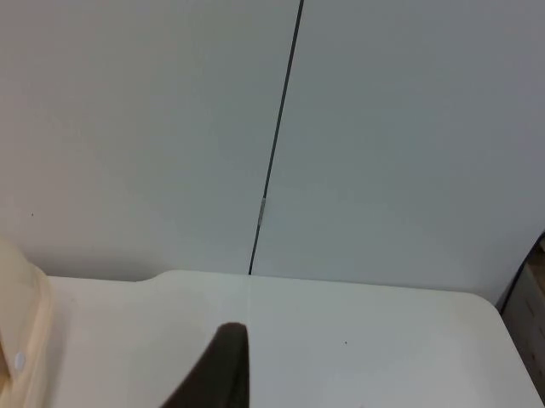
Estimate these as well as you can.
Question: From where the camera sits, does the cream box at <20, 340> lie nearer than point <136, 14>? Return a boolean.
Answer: True

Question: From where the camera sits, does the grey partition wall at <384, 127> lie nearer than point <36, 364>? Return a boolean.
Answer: False

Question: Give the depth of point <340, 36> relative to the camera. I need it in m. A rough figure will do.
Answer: 0.53m

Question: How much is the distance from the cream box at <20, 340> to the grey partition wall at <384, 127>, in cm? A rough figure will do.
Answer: 43cm

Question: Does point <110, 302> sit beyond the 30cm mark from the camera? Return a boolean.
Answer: True

